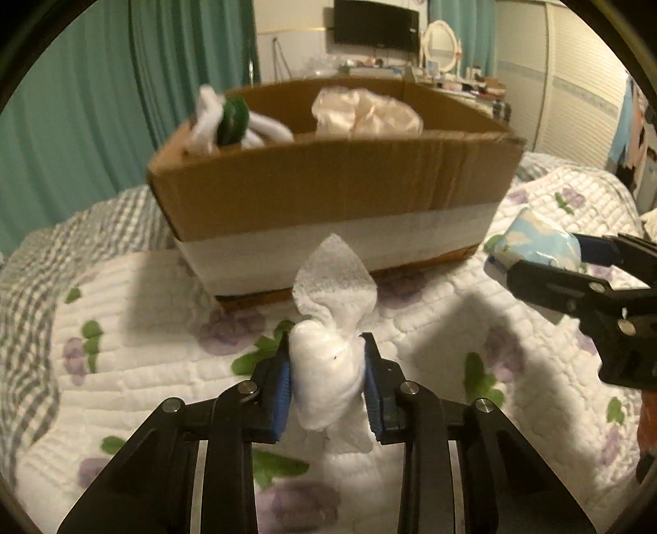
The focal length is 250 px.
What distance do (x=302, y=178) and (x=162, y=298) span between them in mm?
136

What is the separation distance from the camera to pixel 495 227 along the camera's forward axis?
215mm

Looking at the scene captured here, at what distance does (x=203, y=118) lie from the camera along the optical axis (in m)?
0.114

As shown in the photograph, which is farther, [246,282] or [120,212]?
[120,212]

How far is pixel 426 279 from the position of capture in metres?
0.174

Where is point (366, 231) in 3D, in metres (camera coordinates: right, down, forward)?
(0.020, -0.023, 0.124)

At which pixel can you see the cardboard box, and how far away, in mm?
(329,185), 99 mm

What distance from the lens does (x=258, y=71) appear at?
129.8 centimetres

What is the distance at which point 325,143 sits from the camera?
86mm

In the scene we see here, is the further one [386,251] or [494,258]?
[386,251]

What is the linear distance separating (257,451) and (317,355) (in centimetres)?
7.3

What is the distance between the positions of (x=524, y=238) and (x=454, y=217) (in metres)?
0.045

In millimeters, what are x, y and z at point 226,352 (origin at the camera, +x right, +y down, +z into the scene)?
(-60, 45, 140)

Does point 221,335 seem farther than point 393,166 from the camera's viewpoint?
Yes

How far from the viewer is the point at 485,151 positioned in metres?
0.101

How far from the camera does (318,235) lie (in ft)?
0.389

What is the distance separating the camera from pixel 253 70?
50.70 inches

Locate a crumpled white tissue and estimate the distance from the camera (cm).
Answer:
(329, 353), 9.9 cm

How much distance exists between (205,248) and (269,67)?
6.227ft
